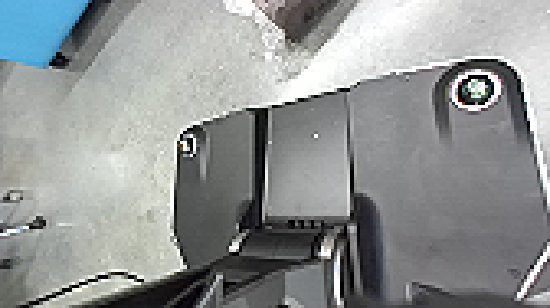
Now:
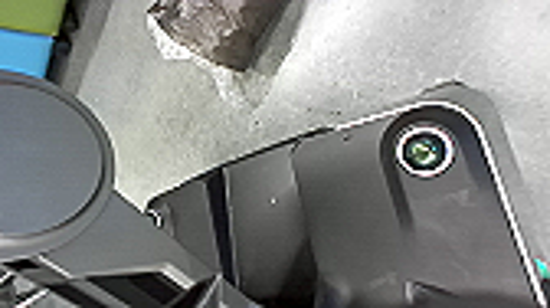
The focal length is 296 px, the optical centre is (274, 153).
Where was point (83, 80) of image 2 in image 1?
[117, 29]
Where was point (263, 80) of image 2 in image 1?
[306, 54]
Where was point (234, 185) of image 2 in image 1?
[276, 123]
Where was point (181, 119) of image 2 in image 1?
[214, 79]
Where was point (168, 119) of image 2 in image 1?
[200, 77]
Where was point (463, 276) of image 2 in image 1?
[489, 192]
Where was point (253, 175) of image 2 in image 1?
[299, 115]
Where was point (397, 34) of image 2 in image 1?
[440, 32]
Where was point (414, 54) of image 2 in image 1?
[452, 51]
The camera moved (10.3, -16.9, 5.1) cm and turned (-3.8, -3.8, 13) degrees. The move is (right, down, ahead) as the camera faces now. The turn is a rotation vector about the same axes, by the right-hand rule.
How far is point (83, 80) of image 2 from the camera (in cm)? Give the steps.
Same point in image 1: (117, 29)
Lens distortion: small
With the camera's turn undone = (117, 29) rotated by (3.8, 3.8, -13) degrees = (112, 47)
Shift in y = 47 - 80 = -33 px
Pixels from centre = 47 - 153 = -106 px
Depth = (focal length · move down - pixels from centre · move ahead) / shift = (296 · (-16.9) - (-106) · 5.1) / (-33) = (-5002.4 - (-540.6)) / (-33) = -4461.8 / (-33) = 135.2 cm
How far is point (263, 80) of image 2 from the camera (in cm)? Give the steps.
Same point in image 1: (306, 54)
Lens distortion: small
With the camera's turn undone = (306, 54) rotated by (3.8, 3.8, -13) degrees = (301, 24)
Shift in y = 24 - 80 = -56 px
Pixels from centre = 24 - 153 = -129 px
Depth = (focal length · move down - pixels from centre · move ahead) / shift = (296 · (-16.9) - (-129) · 5.1) / (-56) = (-5002.4 - (-657.9)) / (-56) = -4344.5 / (-56) = 77.6 cm
